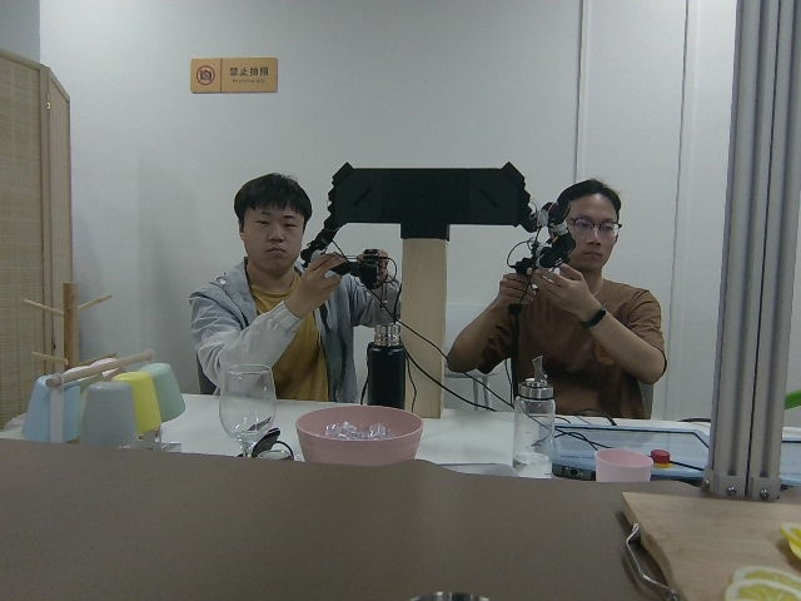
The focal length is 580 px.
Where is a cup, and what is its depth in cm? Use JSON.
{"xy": [616, 463], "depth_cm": 82.4}
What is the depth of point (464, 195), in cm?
122.4
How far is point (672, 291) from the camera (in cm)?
241.9
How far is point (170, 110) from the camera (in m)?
2.59
